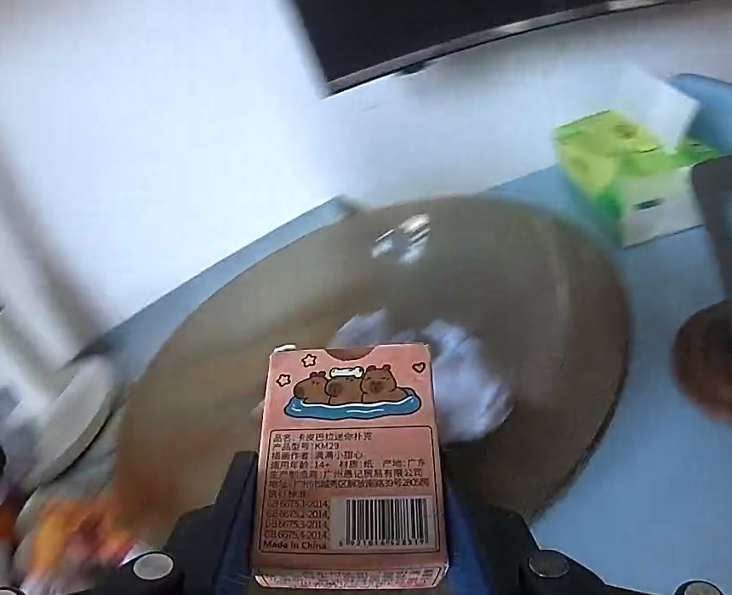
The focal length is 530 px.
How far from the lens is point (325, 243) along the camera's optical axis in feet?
1.21

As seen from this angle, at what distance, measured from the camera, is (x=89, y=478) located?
35.5 centimetres

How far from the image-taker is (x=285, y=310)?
362 mm

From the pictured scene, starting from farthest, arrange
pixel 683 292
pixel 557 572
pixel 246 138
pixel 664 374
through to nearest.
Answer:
pixel 246 138 > pixel 683 292 > pixel 664 374 > pixel 557 572

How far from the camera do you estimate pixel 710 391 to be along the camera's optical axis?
234 millimetres

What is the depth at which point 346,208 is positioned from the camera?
48.5 centimetres

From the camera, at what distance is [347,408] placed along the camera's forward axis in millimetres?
123

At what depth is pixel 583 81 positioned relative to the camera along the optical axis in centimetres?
46.7

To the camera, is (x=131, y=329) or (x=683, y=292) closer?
(x=683, y=292)

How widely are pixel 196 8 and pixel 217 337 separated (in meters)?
0.27

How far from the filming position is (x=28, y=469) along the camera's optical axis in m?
0.35

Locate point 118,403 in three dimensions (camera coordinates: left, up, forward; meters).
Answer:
(0.219, -0.092, 0.424)

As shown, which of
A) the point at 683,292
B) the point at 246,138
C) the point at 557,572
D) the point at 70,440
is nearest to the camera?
the point at 557,572

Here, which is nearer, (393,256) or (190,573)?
(190,573)

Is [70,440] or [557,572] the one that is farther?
[70,440]

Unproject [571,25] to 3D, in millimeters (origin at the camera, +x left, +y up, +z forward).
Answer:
(-201, 265, 435)

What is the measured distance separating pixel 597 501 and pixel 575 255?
0.12 meters

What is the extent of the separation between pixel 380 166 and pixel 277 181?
0.315ft

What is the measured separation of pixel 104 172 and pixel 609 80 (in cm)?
50.1

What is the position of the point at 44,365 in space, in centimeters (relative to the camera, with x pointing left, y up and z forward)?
(30.7, -6.2, 43.3)

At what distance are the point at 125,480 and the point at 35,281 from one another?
0.33 m

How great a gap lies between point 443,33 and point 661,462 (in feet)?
0.98

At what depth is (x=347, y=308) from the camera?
357mm
